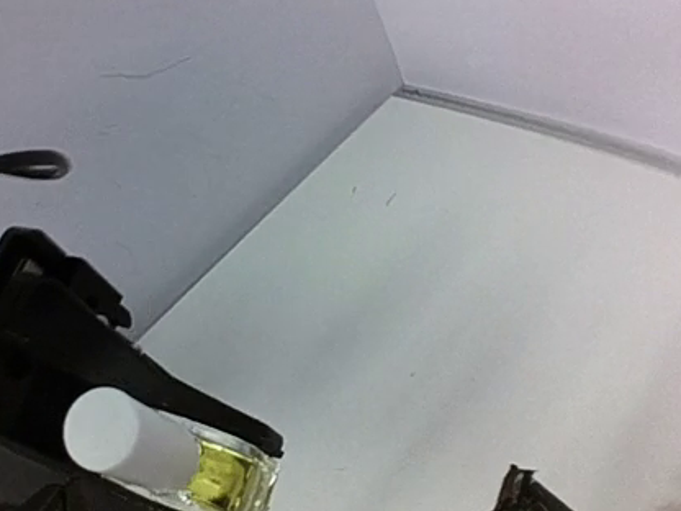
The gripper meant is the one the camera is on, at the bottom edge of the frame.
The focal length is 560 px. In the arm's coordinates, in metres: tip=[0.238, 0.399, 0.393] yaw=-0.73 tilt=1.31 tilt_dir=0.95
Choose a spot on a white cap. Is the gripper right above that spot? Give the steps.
White cap: pixel (117, 438)
Spot straight below the gripper: below the image
Offset right in the image ~ -0.027 m
Offset up in the image ~ 0.009 m
Image right, in the arm's axes = (cos(yaw), sin(yaw)) = (cos(-0.73), sin(-0.73)) = (0.745, -0.667)
Image up, in the arm's axes = (-sin(yaw), cos(yaw)) = (0.667, 0.745)
Move = offset right * image right + offset up * image up = -0.027 * (0.745, -0.667) + 0.009 * (0.667, 0.745) = (-0.014, 0.025) m
Goal = tip + move = (0.238, 0.399) + (-0.014, 0.025) = (0.224, 0.424) m
Distance to move = sqrt((-0.014)**2 + 0.025**2) = 0.029 m
Lined up (within 0.02 m)? 0.029 >= 0.02, so no
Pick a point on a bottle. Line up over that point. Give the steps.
Bottle: pixel (193, 467)
Spot straight below the gripper: below the image
Offset right in the image ~ -0.028 m
Offset up in the image ~ 0.014 m
Image right, in the arm's axes = (cos(yaw), sin(yaw)) = (cos(-0.73), sin(-0.73)) = (0.745, -0.667)
Image up, in the arm's axes = (-sin(yaw), cos(yaw)) = (0.667, 0.745)
Move = offset right * image right + offset up * image up = -0.028 * (0.745, -0.667) + 0.014 * (0.667, 0.745) = (-0.012, 0.029) m
Goal = tip + move = (0.238, 0.399) + (-0.012, 0.029) = (0.226, 0.428) m
Distance to move = sqrt((-0.012)**2 + 0.029**2) = 0.031 m
Lined up already (within 0.02 m)? 0.031 >= 0.02, so no
